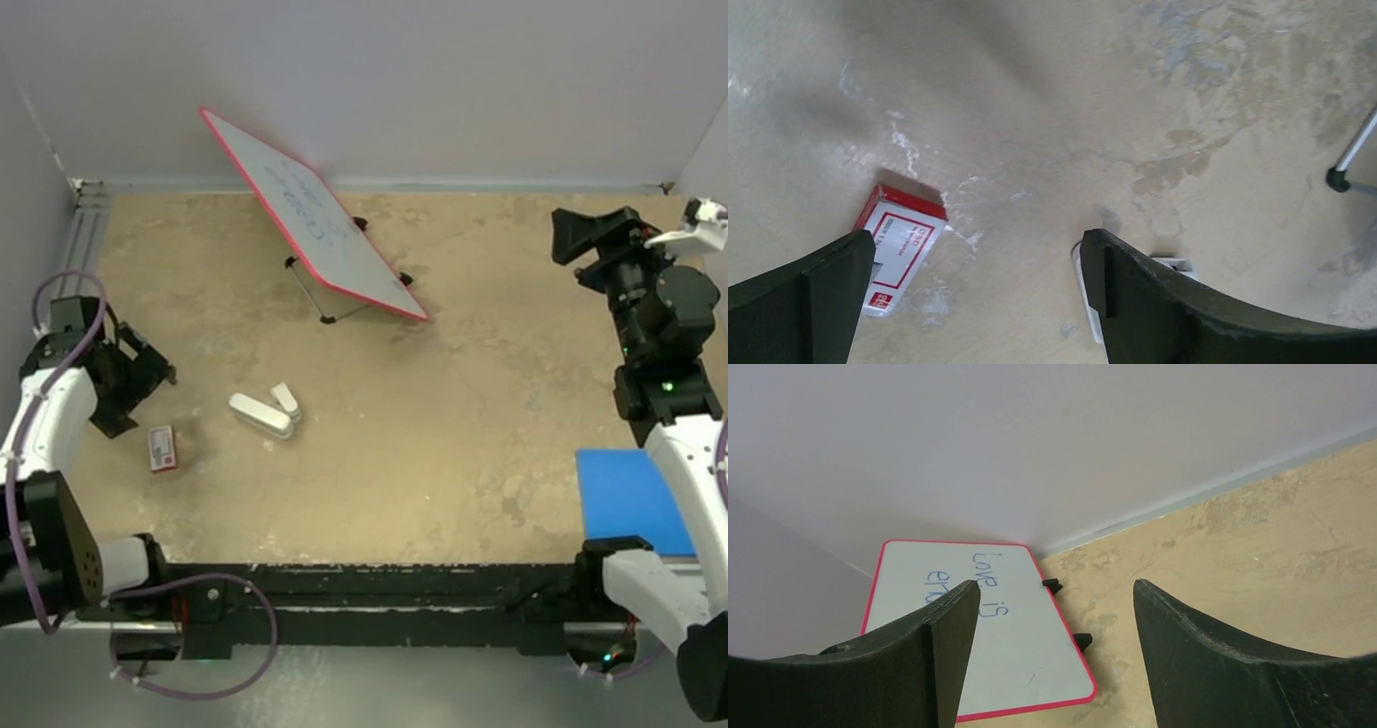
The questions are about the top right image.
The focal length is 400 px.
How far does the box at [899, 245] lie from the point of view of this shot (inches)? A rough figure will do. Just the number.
8
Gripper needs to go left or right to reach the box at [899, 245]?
left
